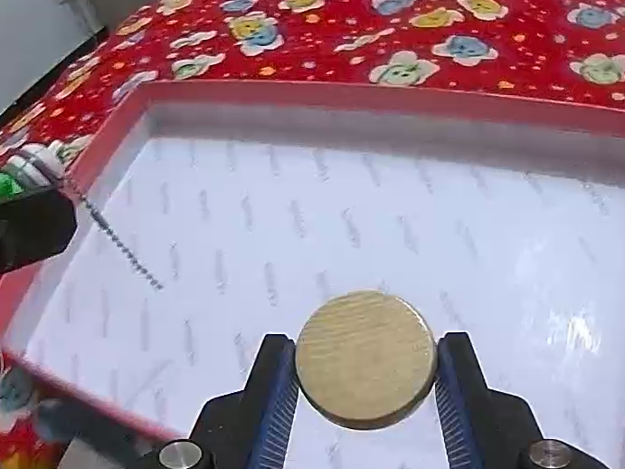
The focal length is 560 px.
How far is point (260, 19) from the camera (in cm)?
43.8
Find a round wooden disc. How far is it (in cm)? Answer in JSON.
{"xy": [366, 349], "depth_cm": 11.6}
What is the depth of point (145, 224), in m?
0.277
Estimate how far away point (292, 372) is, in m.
0.114
